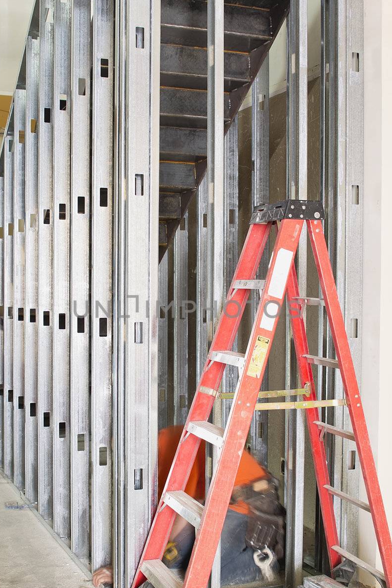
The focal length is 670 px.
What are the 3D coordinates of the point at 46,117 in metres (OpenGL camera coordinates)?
(-0.83, 0.98, -3.73)

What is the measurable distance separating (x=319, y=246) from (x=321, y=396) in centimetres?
80

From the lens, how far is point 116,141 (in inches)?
107

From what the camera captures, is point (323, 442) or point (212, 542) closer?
point (212, 542)

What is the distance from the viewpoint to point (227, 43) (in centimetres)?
330

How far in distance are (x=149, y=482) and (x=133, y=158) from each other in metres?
1.27

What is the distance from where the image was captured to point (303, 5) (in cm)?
280

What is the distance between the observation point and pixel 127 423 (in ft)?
8.58

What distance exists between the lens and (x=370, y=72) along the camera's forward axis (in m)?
2.84

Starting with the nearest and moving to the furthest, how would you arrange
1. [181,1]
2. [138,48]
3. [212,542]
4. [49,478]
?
[212,542], [138,48], [181,1], [49,478]

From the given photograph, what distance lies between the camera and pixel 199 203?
13.2 feet

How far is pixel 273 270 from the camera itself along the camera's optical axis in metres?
2.32

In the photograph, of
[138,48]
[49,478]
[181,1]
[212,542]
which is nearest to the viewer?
[212,542]

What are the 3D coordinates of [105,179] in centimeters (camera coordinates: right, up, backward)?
(-39, 49, -288)

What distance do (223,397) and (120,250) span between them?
71 centimetres

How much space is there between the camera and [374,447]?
279 cm

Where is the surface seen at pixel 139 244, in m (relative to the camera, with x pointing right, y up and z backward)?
(-0.22, 0.19, -2.61)

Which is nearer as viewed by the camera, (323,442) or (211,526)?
(211,526)

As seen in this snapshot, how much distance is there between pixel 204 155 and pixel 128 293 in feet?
4.81

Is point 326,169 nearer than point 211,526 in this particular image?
No

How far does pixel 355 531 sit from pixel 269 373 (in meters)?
1.12

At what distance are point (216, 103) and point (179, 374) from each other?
2.17 meters

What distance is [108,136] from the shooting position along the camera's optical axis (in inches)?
114
